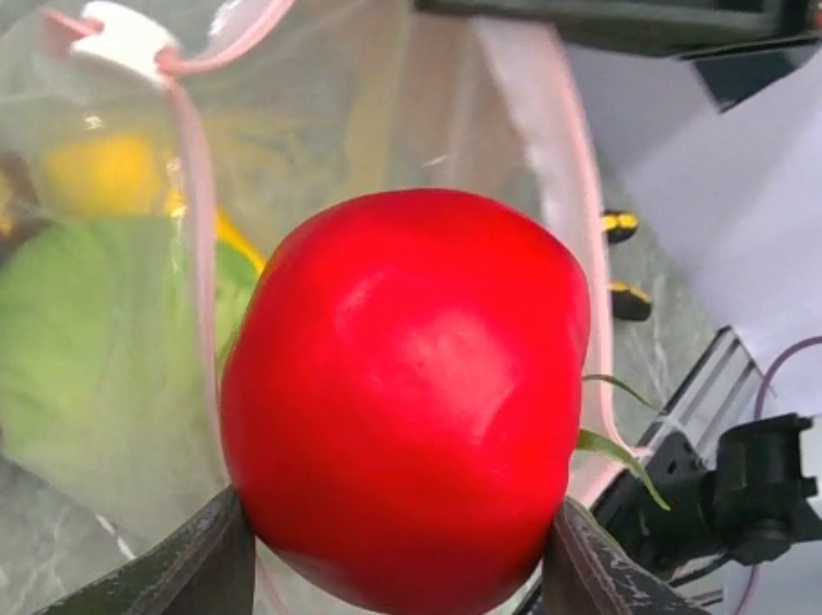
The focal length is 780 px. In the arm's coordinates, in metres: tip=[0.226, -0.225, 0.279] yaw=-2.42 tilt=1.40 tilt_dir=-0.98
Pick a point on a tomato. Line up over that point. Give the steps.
Tomato: pixel (408, 398)
Going straight down, the gripper lands at: (407, 512)
Offset right in the picture ~ -0.022 m
Offset up in the picture ~ 0.004 m
Picture right, in the arm's axes = (cos(yaw), sin(yaw)) = (cos(-2.42), sin(-2.42)) = (-0.751, -0.661)
Picture up, in the arm's axes = (-sin(yaw), cos(yaw)) = (0.661, -0.751)
Move = offset right * picture right + offset up * picture up = -0.022 * (-0.751, -0.661) + 0.004 * (0.661, -0.751) = (0.019, 0.012) m
New position = tip + move = (0.226, -0.225) + (0.019, 0.012) = (0.245, -0.213) m
Distance to move = sqrt(0.019**2 + 0.012**2) = 0.022 m
Lined up before the move (within 0.02 m)? 0.022 >= 0.02, so no
